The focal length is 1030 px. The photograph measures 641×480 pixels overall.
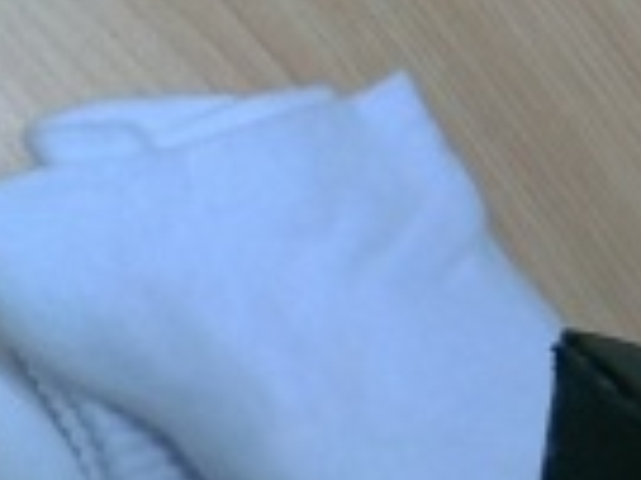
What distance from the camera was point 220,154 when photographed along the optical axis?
16.7 centimetres

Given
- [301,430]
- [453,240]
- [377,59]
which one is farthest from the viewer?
[377,59]

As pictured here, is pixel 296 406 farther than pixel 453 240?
No

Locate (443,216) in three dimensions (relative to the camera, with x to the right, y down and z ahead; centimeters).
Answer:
(2.0, -0.4, 18.1)

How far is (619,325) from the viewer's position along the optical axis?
221 millimetres

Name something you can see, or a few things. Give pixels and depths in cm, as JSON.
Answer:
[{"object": "sock", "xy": [268, 411], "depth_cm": 15.1}]

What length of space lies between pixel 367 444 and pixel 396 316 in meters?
0.023

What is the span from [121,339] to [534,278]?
101 millimetres

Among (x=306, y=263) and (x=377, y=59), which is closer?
(x=306, y=263)

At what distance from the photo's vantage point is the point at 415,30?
23.0 cm

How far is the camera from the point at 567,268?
0.728 feet

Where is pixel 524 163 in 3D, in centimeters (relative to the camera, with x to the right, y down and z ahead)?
(4.2, -1.5, 22.7)

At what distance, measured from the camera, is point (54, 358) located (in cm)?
14.8

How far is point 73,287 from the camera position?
0.150 metres

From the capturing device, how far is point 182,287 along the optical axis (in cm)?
15.4

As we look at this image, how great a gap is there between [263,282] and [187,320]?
1.4 cm

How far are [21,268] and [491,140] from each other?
114 mm

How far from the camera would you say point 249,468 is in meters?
0.148
